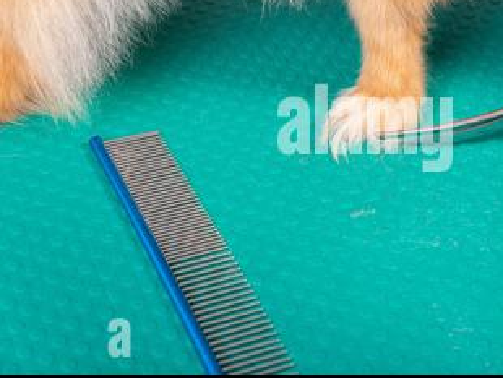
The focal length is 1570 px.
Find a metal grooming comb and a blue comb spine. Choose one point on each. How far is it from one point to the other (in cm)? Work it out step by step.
Metal grooming comb: pixel (192, 258), depth ~ 91.8 cm
Blue comb spine: pixel (156, 257), depth ~ 91.1 cm
Gap in the image plane ~ 2.0 cm
Depth gap = 91.8 - 91.1 = 0.7 cm
Distance = sqrt(gap in the image plane**2 + depth gap**2) = sqrt(2.0**2 + 0.7**2) = 2.1 cm
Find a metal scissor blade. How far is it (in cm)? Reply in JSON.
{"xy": [494, 117], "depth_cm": 98.5}
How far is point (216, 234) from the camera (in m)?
0.94
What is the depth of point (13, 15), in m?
0.99
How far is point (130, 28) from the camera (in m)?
1.08
